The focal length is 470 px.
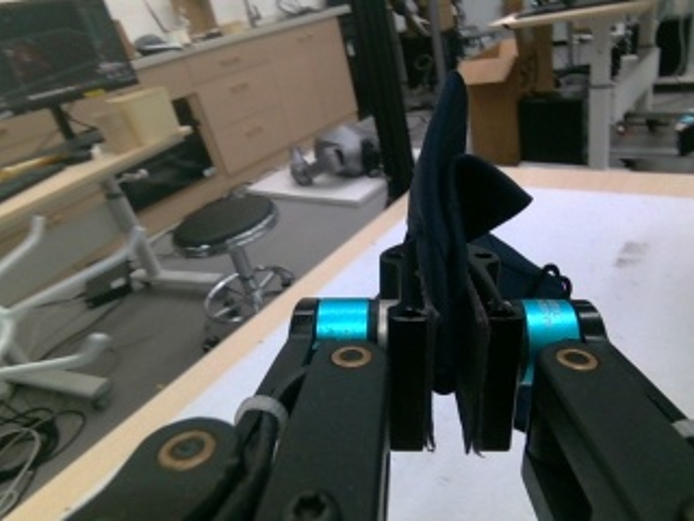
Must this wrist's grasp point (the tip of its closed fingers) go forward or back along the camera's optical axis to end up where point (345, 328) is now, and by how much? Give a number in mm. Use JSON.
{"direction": "back", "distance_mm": 27}

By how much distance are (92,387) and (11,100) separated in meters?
0.92

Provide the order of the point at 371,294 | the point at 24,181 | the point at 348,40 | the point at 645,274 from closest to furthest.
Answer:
the point at 645,274
the point at 371,294
the point at 24,181
the point at 348,40

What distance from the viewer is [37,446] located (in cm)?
140.0

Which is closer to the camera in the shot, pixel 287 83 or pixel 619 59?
pixel 619 59

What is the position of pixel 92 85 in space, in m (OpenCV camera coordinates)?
(-0.875, -0.605, 1.702)

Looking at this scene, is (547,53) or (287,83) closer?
(547,53)

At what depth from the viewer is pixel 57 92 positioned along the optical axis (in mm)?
1630

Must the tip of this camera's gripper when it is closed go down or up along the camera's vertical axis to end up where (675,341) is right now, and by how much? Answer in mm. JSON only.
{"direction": "down", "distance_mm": 57}

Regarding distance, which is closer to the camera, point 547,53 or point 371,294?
point 371,294

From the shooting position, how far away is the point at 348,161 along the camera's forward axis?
2509 mm

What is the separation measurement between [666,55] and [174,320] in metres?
2.81

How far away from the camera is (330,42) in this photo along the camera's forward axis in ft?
10.95

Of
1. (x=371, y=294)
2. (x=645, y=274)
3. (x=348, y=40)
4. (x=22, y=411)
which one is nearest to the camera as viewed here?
(x=645, y=274)

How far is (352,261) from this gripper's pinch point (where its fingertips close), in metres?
0.47

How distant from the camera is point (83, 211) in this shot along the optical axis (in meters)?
1.78

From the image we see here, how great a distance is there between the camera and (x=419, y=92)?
3.65 meters

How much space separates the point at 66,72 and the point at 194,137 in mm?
1208

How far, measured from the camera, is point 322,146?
2.56 m

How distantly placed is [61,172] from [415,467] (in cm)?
147.7

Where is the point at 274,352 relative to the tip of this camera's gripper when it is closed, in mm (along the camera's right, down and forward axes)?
(-89, 82, 353)

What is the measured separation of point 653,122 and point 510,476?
2354mm

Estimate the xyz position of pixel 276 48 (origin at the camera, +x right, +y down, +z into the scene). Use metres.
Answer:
(-0.437, -1.337, 3.014)

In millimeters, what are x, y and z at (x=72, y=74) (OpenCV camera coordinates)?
(-913, -622, 1654)

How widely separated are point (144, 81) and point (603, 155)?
2.23 meters

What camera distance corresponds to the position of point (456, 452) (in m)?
0.32

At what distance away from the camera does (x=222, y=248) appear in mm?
1335
